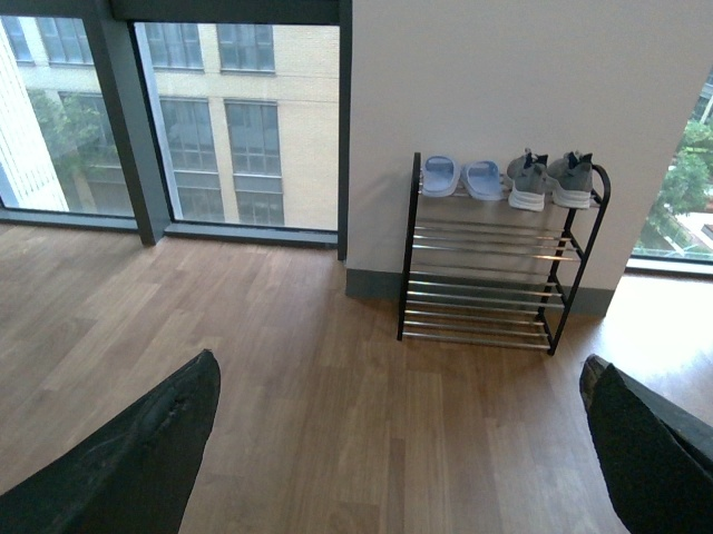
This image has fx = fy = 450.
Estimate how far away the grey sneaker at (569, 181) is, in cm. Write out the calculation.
Physical size ≈ 13.3 cm
Endpoints: (569, 152), (569, 207)
Apparent size = 207 − 152 = 55 px
Depth = focal length × physical size / apparent size = 450 × 13.3 / 55 = 108.8 cm
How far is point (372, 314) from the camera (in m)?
1.44
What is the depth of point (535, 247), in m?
1.30
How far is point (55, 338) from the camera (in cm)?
135.5
